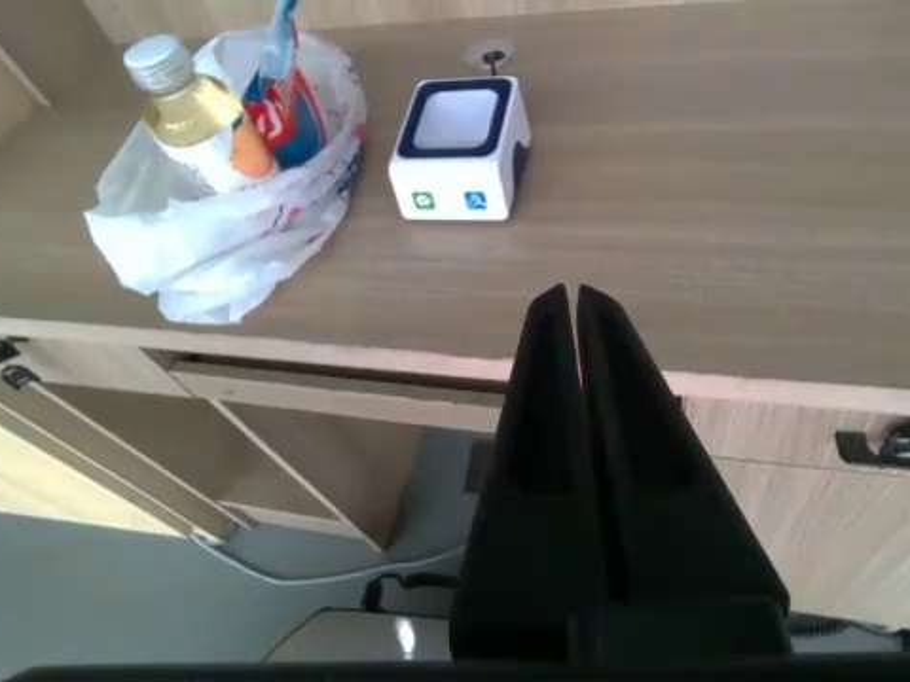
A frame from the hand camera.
Prompt: Which vertical edge of the picture, left or right, is nearest to the bag seen at 200,249? Return JSON.
Response: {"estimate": "left"}

Prompt: If this photo were flipped horizontally, which side would the bag seen at 200,249 be on, left or right? Return JSON.
Response: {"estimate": "right"}

